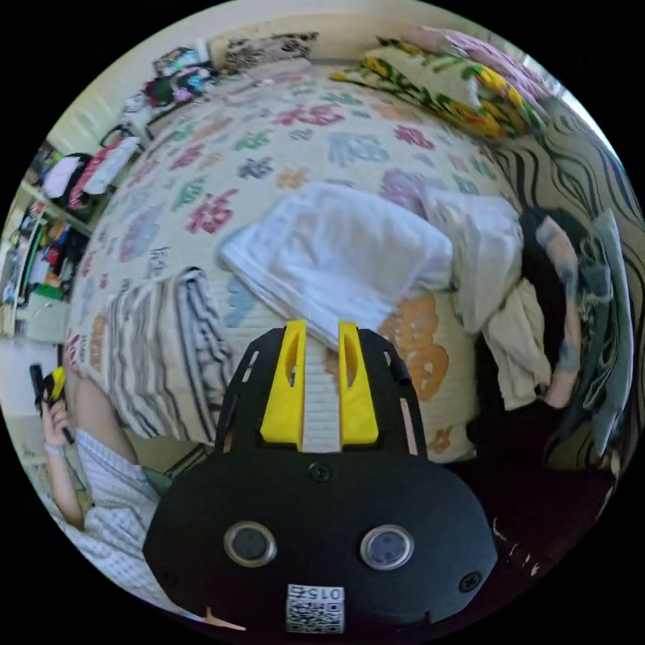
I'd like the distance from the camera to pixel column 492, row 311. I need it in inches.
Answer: Around 7.7 in.
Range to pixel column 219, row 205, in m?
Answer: 0.285 m from the camera.
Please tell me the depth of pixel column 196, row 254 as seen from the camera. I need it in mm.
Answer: 272 mm or so.
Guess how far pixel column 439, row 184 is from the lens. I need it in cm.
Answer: About 28.5 cm.
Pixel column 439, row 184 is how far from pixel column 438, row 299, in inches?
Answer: 10.6 in or so.
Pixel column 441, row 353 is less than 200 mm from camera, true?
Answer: No.
